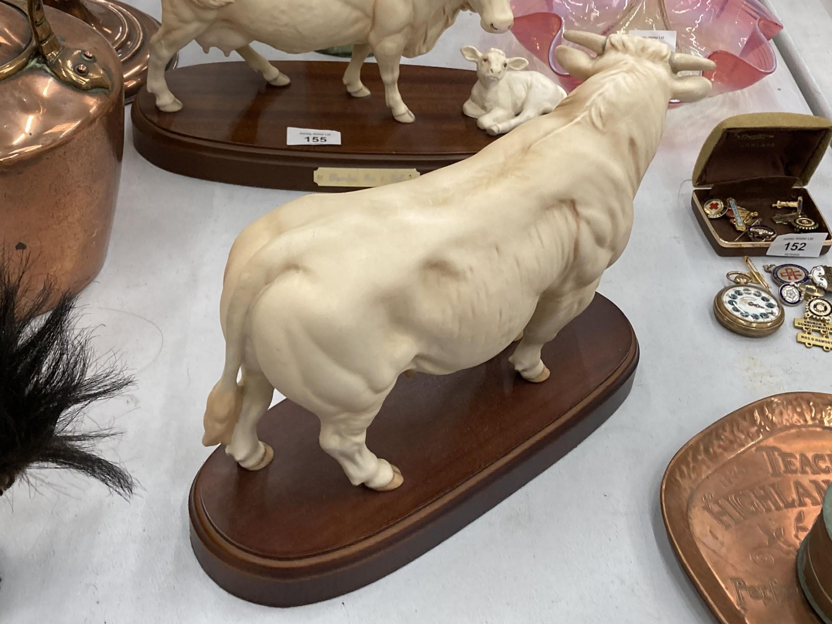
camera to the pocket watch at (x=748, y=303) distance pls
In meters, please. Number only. 0.717
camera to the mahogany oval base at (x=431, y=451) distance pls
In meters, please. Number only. 0.577
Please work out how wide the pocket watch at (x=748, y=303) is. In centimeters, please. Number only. 3.8
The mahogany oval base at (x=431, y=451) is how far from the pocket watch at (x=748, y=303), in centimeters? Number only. 26.0
